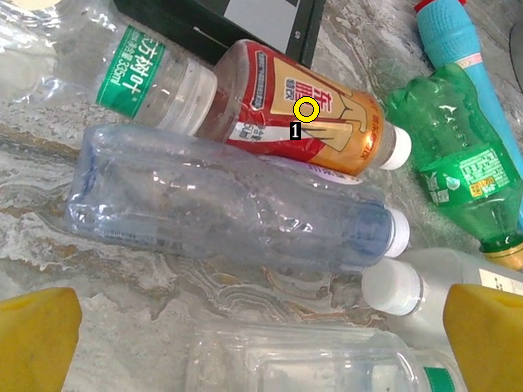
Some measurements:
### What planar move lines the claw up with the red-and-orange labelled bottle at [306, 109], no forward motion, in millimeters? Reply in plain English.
Needs 23mm right and 20mm up to point at the red-and-orange labelled bottle at [306, 109].

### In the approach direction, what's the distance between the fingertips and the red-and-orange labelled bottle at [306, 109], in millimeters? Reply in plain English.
Around 110mm to go.

